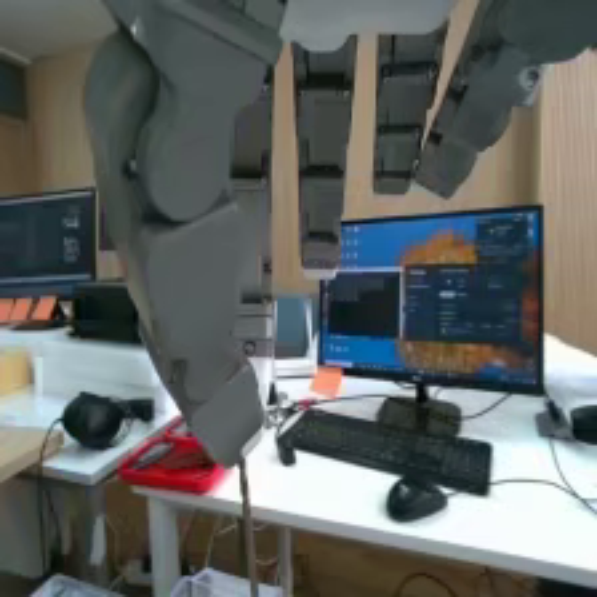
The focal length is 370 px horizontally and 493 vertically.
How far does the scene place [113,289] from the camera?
1.12 metres

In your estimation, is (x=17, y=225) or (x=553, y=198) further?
(x=553, y=198)

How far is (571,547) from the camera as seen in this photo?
0.53 metres

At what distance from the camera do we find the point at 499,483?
0.67 meters

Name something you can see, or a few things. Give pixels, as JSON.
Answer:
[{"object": "see-through plastic box", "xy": [214, 585]}]

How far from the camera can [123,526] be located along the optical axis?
1840 mm

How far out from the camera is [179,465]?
74.5 cm

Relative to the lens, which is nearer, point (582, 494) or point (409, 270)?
point (582, 494)

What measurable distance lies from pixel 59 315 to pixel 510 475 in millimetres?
1571

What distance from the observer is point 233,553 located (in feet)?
5.28

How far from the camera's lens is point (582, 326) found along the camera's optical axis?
2.09 meters

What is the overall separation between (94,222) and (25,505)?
3.206ft

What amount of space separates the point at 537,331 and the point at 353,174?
1.99 m

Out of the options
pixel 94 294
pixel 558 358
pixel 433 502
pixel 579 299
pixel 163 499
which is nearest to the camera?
pixel 433 502

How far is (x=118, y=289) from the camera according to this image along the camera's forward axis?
43.92 inches

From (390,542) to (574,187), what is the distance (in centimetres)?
217.9

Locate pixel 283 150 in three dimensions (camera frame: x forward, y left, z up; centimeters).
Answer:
(282.2, 14.4, 85.3)

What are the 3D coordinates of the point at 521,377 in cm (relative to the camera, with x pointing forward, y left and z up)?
(80.9, -48.7, -13.5)
